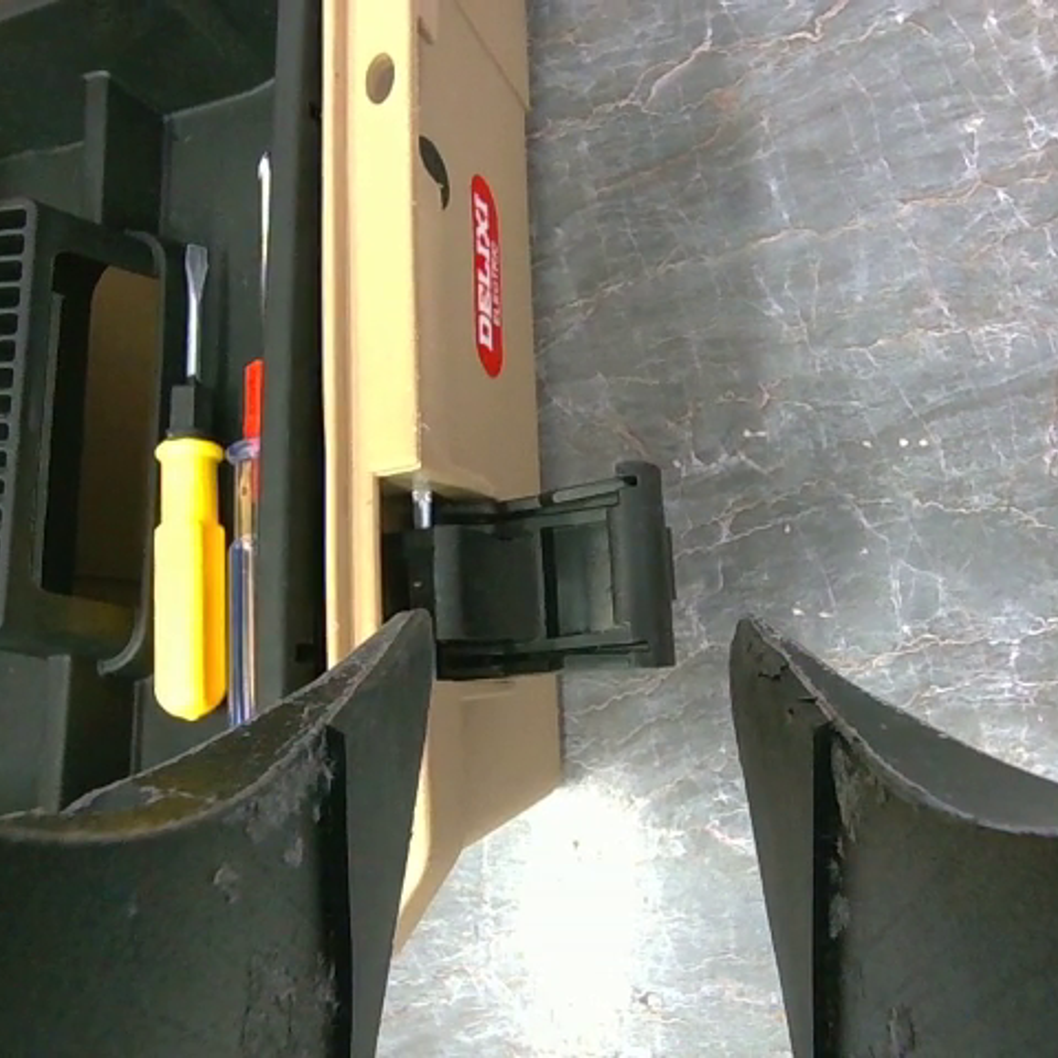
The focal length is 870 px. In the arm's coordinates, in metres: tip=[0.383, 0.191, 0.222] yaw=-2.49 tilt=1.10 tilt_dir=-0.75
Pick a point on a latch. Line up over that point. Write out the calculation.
Latch: pixel (547, 583)
Where the gripper would land: (661, 649)
Offset right in the image ≈ -0.036 m
Offset up in the image ≈ 0.020 m
Image right, in the arm's axes = (cos(yaw), sin(yaw)) = (cos(-2.49), sin(-2.49)) = (-0.795, -0.606)
Image up, in the arm's axes = (-sin(yaw), cos(yaw)) = (0.606, -0.795)
Move = offset right × image right + offset up × image up = -0.036 × (-0.795, -0.606) + 0.020 × (0.606, -0.795) = (0.041, 0.006) m
Target = tip + move = (0.383, 0.191) + (0.041, 0.006) = (0.424, 0.197) m
Distance to move = √(0.041² + 0.006²) = 0.041 m
Lined up before moving (within 0.02 m)? 0.041 ≥ 0.02, so no
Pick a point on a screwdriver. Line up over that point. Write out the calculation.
Screwdriver: pixel (190, 649)
Where the gripper would land: (661, 649)
Offset right in the image ≈ -0.140 m
Offset up in the image ≈ 0.004 m
Image right, in the arm's axes = (cos(yaw), sin(yaw)) = (cos(-2.49), sin(-2.49)) = (-0.795, -0.606)
Image up, in the arm's axes = (-sin(yaw), cos(yaw)) = (0.606, -0.795)
Move = offset right × image right + offset up × image up = -0.140 × (-0.795, -0.606) + 0.004 × (0.606, -0.795) = (0.114, 0.082) m
Target = tip + move = (0.383, 0.191) + (0.114, 0.082) = (0.497, 0.273) m
Distance to move = √(0.114² + 0.082²) = 0.140 m
Lined up before moving (within 0.02 m)? 0.140 ≥ 0.02, so no
